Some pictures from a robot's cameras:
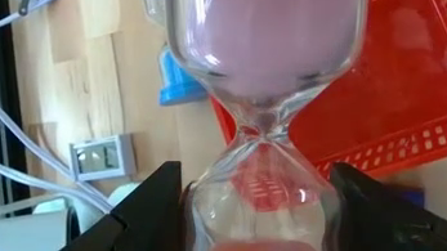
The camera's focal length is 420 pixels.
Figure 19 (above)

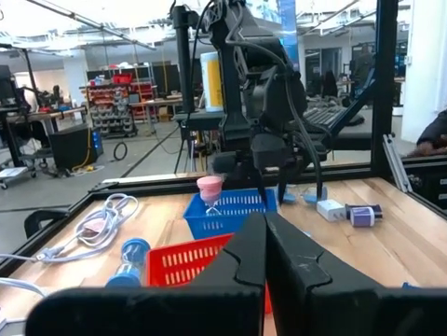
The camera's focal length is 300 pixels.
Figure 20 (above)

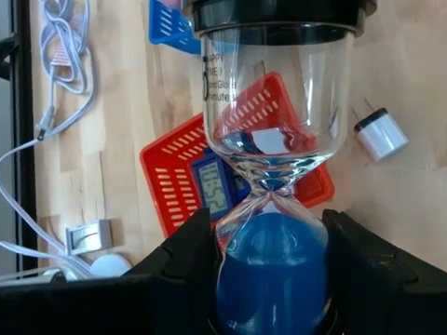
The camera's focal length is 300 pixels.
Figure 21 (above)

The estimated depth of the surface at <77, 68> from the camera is 16.6 in.
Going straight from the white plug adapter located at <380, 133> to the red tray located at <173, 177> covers 7.6 in.
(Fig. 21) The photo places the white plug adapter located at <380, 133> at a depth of 8.8 in.
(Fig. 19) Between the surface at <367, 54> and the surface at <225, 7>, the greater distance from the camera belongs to the surface at <367, 54>.
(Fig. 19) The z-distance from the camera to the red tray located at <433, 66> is 9.8 in.
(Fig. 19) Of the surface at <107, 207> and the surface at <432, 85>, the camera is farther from the surface at <107, 207>.
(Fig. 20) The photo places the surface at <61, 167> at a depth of 156.1 in.
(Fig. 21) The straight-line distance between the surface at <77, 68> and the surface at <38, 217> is 8.4 in.
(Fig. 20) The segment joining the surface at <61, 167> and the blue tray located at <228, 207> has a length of 156.4 in.
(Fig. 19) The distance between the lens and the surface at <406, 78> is 10.1 in.
